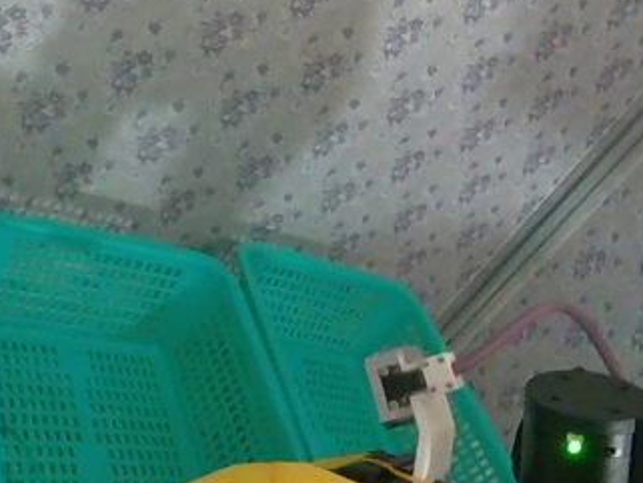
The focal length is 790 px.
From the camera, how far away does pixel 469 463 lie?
2.689 ft

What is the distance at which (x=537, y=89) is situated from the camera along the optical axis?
89.1cm

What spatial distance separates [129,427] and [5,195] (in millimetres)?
247

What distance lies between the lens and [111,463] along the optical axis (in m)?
0.65

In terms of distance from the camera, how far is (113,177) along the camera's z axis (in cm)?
75.6

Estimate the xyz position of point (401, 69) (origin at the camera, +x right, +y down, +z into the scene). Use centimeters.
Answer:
(8.0, -17.5, 79.8)

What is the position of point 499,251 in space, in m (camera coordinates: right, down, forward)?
(0.238, 0.013, 1.080)

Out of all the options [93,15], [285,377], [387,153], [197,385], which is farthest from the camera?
[387,153]

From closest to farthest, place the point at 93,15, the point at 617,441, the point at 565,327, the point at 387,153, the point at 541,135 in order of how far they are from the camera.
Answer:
the point at 617,441 < the point at 93,15 < the point at 387,153 < the point at 541,135 < the point at 565,327

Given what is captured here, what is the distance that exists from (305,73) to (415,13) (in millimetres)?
120

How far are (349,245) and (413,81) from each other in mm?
231

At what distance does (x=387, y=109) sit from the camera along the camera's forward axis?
82.9cm

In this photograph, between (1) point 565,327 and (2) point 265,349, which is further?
(1) point 565,327

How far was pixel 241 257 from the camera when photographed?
78.5 centimetres

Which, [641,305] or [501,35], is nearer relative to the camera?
[501,35]

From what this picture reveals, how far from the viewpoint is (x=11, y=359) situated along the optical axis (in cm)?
66.0

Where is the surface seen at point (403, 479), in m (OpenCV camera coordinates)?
(0.044, 0.130, 0.439)

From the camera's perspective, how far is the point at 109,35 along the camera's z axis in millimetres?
650

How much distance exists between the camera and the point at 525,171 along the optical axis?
0.98 meters

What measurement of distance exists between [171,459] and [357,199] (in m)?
0.37

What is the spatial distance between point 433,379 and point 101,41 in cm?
40.7

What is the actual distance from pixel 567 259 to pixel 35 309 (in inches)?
26.41

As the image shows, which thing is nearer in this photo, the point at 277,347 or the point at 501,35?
the point at 277,347
